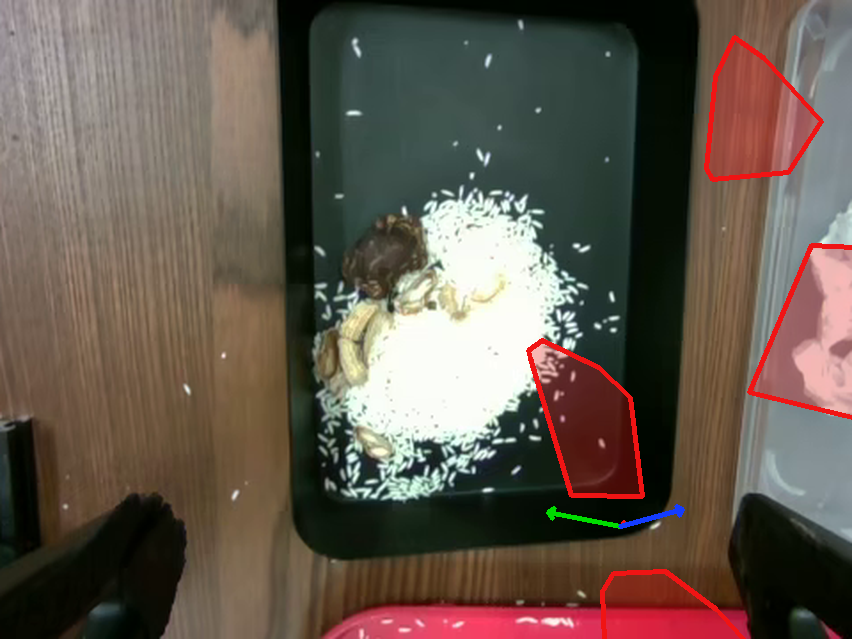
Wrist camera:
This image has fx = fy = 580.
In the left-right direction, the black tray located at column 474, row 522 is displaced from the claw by 0.009 meters right.
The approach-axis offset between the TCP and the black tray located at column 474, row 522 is 0.163 meters.
